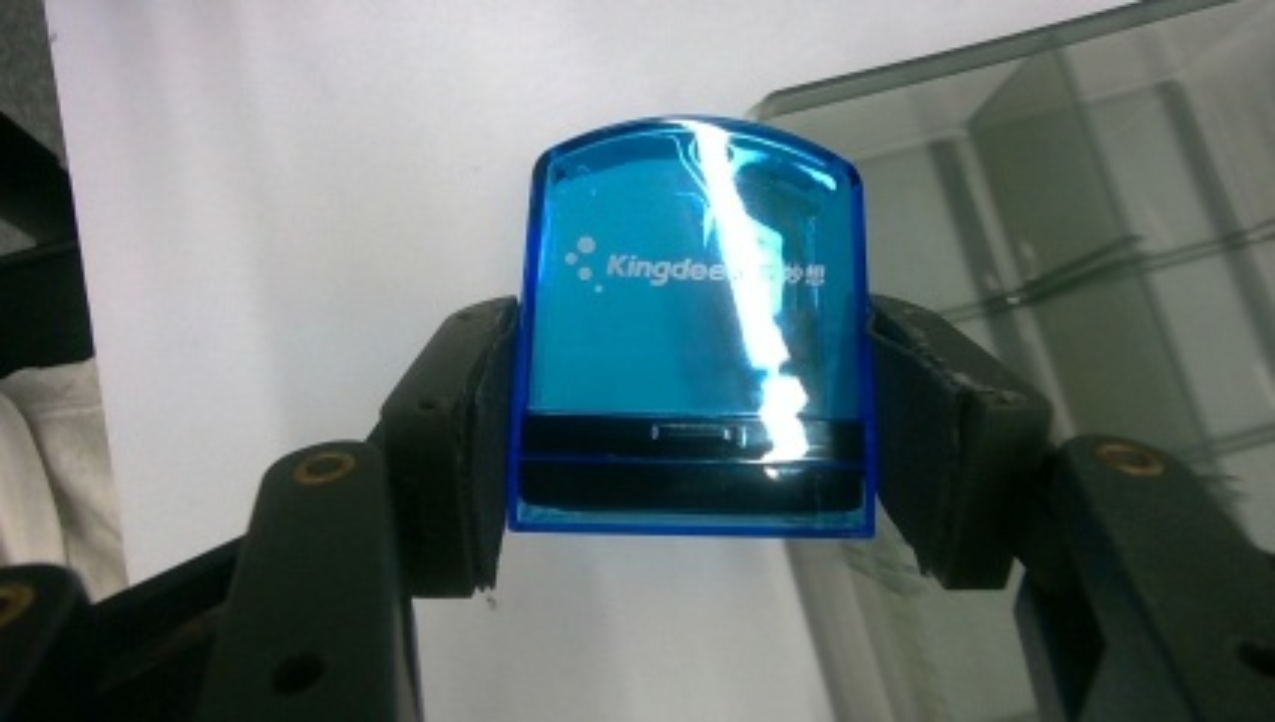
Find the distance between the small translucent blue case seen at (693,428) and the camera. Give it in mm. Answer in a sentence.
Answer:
Measured from the camera, the small translucent blue case seen at (693,428) is 89 millimeters away.
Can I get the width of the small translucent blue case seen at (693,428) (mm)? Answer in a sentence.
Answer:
The real-world width of the small translucent blue case seen at (693,428) is close to 48 millimeters.
